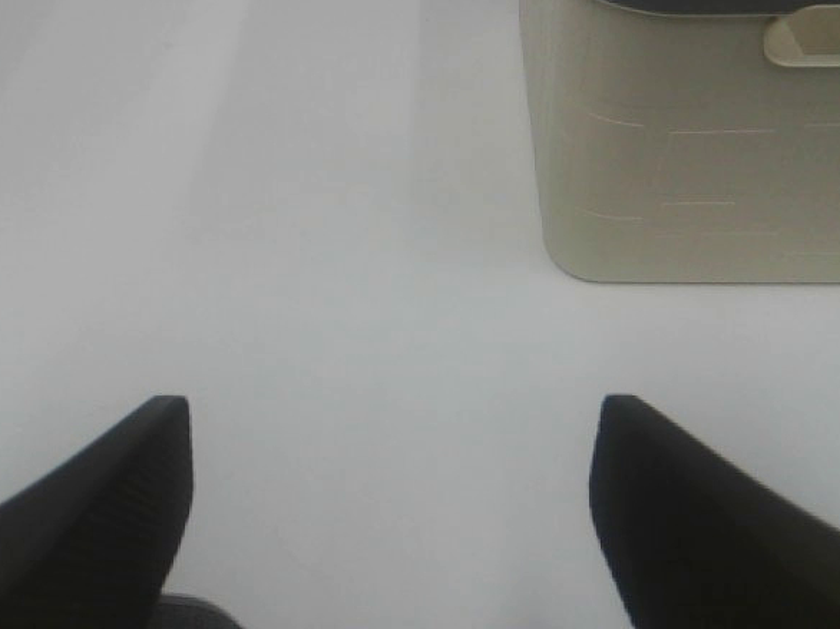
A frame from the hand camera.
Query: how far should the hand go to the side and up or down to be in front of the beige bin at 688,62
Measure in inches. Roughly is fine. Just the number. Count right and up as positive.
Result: 5, 2
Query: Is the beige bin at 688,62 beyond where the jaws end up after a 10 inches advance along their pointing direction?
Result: No
